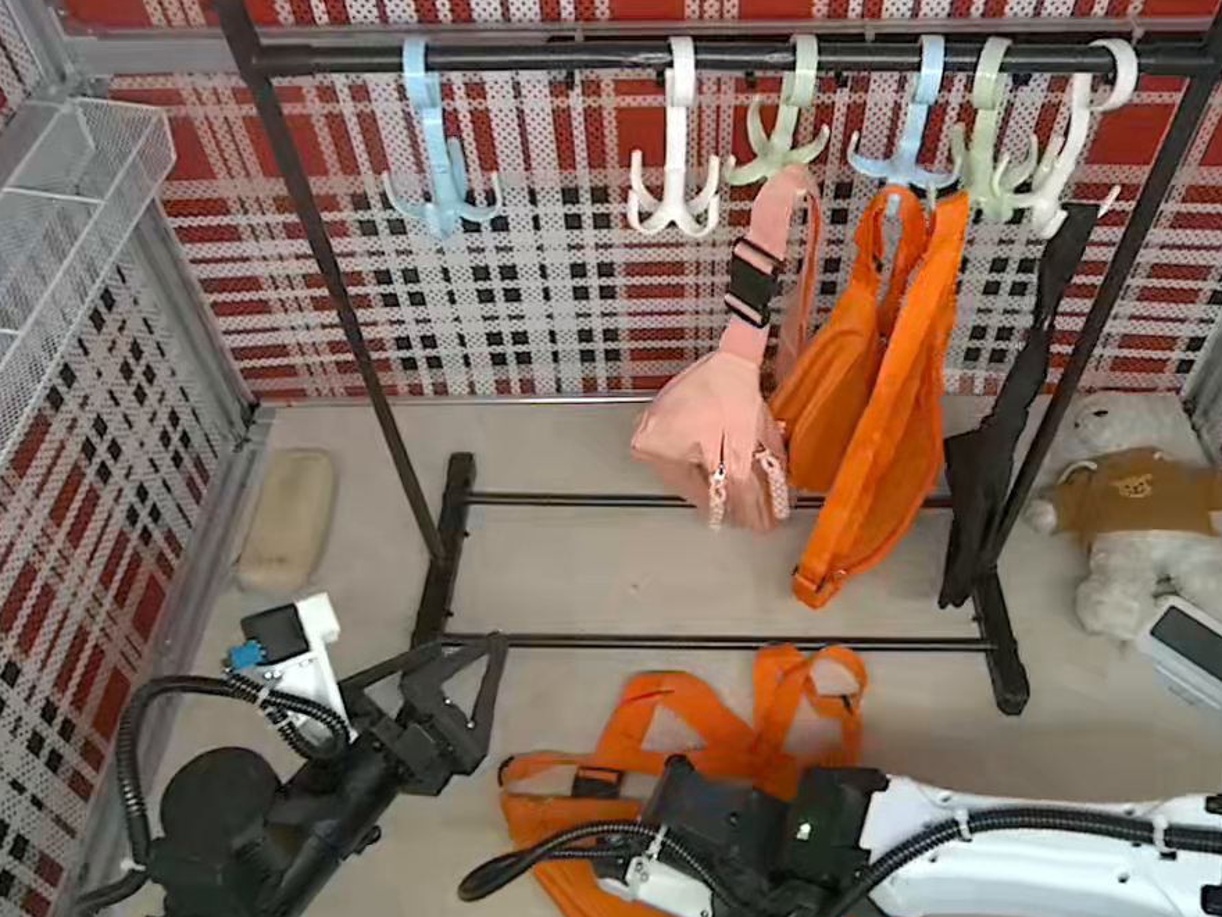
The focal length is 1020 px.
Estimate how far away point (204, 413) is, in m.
1.236
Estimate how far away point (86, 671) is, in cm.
96.2
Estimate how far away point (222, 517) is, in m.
1.169
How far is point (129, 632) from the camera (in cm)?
104.6
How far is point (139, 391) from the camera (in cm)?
107.1
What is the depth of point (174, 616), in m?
1.108
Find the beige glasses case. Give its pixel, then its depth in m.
(292, 511), 1.089 m
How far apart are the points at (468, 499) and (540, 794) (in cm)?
35.3
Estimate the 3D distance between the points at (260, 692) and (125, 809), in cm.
10.0
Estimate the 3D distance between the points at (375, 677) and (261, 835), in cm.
18.7
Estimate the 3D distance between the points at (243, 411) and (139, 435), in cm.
18.7
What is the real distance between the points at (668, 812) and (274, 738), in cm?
23.9
